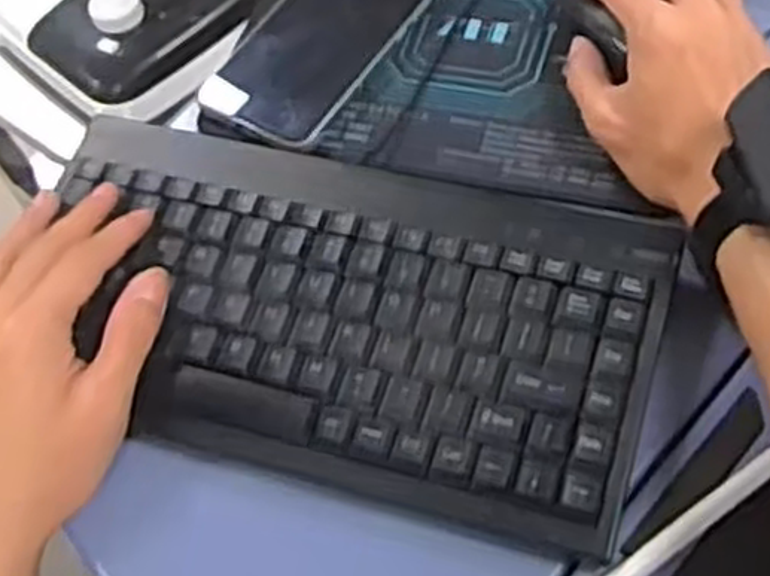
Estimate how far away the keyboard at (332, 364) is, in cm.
47.4
